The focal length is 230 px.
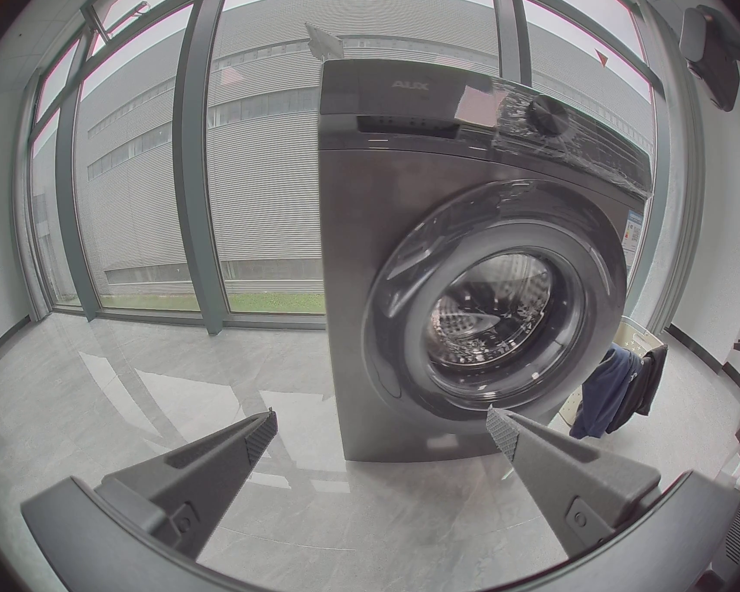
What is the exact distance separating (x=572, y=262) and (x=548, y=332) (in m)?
0.18

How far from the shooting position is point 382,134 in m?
0.23

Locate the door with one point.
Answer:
[490, 315]

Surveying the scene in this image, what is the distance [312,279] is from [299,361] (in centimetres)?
41.6

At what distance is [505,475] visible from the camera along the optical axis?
1.552 ft

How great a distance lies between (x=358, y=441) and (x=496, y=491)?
41.7 centimetres

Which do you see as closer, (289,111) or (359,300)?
(359,300)

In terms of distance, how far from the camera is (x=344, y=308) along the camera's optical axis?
1.096ft

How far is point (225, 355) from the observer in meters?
0.95

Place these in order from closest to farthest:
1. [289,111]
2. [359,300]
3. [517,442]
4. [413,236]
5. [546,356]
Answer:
[517,442] < [413,236] < [359,300] < [546,356] < [289,111]

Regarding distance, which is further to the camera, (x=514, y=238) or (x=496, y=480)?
(x=496, y=480)

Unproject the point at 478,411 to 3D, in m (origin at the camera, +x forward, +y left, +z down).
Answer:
(0.391, -0.216, 0.230)

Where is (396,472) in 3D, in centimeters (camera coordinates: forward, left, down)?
(52.1, -7.1, 48.9)

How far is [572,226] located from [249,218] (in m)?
1.18

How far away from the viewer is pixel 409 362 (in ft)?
1.13

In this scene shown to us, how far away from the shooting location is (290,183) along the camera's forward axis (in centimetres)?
93.1

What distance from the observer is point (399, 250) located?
25.9 centimetres

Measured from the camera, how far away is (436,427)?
40.0 cm
